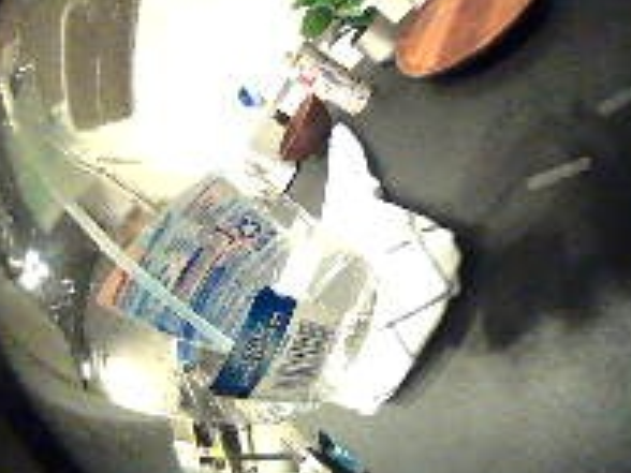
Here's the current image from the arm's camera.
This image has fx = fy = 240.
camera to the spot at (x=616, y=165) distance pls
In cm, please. About 6.5 cm from the camera.
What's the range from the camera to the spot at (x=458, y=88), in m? Approximately 0.208 m.
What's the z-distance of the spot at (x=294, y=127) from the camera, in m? Somewhere near 0.636 m.
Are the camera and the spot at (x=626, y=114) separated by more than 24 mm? yes
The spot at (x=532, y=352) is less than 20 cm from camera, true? yes
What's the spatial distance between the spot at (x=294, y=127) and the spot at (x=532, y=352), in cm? My estimate is 67.7 cm.
